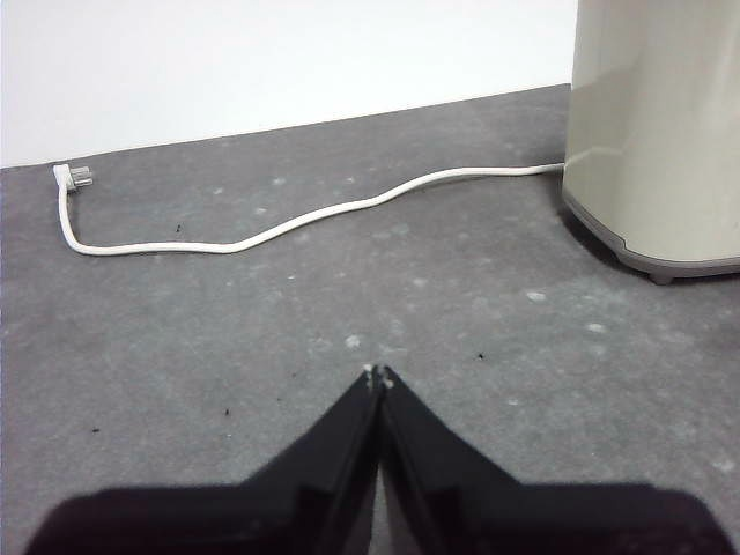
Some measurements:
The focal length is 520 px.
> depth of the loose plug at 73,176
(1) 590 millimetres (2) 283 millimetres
1
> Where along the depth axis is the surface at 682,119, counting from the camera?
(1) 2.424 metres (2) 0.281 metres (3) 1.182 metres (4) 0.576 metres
2
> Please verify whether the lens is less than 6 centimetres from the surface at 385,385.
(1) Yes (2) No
2
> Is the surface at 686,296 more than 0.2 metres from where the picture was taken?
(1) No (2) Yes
2
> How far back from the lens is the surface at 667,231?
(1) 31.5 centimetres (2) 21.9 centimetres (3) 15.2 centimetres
1
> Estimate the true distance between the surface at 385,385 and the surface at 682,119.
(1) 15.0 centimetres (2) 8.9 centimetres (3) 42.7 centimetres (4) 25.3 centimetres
4
